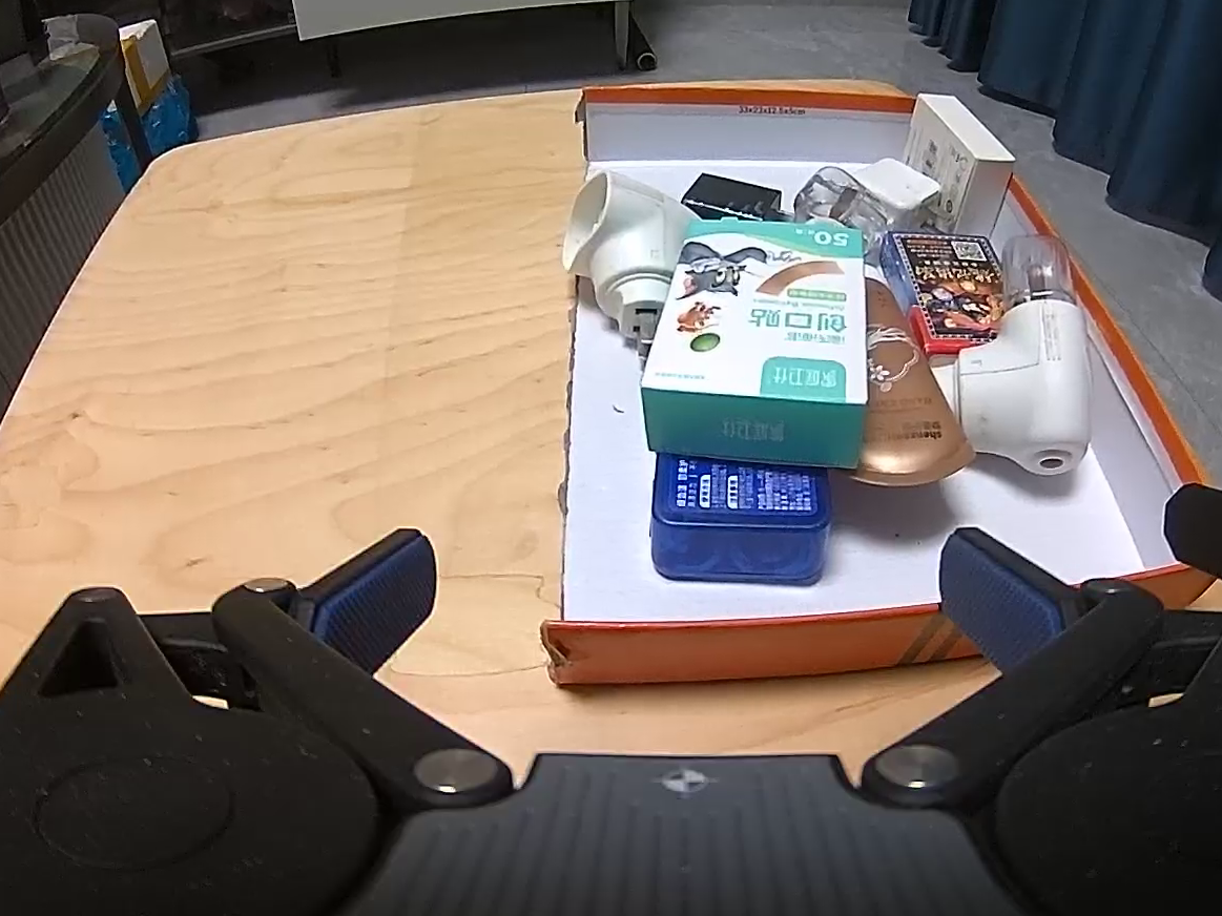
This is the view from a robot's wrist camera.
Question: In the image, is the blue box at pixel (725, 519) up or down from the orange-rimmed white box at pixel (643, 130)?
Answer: down

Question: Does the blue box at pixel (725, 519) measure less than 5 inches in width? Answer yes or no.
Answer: yes

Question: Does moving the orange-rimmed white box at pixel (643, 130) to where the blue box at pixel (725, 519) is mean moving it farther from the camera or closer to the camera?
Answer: closer

